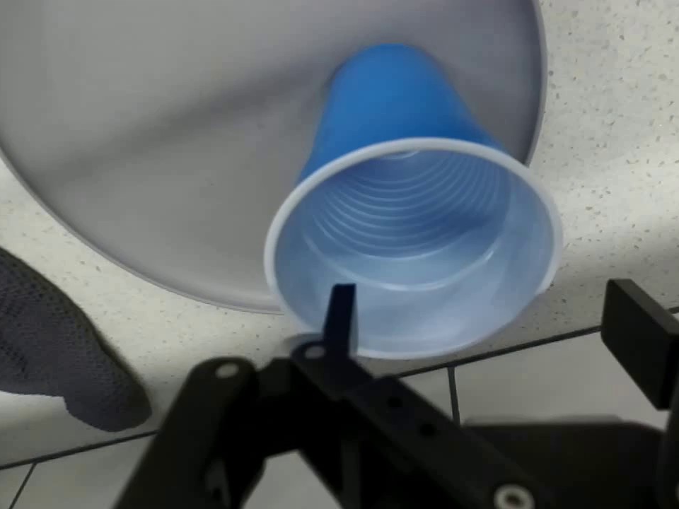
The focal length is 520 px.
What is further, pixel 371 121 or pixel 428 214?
pixel 428 214

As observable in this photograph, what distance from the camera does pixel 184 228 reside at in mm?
309

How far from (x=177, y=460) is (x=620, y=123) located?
10.02 inches

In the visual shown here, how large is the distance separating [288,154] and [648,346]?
194 mm

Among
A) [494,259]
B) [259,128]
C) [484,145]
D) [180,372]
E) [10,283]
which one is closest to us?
[484,145]

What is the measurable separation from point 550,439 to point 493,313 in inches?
4.01

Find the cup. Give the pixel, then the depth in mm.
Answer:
[392,99], 165 mm

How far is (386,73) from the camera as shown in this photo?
19.3cm

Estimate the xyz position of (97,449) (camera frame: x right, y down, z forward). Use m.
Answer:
(-0.216, 0.175, 0.487)

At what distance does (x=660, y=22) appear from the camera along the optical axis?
8.57 inches

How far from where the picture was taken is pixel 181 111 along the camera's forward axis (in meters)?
0.261

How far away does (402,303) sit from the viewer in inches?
8.07

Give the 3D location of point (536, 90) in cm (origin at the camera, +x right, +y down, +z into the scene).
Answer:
(9.0, -7.5, 22.8)

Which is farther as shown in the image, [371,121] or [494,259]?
[494,259]

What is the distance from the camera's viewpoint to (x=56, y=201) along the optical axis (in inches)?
11.46

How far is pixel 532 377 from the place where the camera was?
34.7 centimetres

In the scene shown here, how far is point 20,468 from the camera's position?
20.20 inches

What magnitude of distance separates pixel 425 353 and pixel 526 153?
11.9 cm
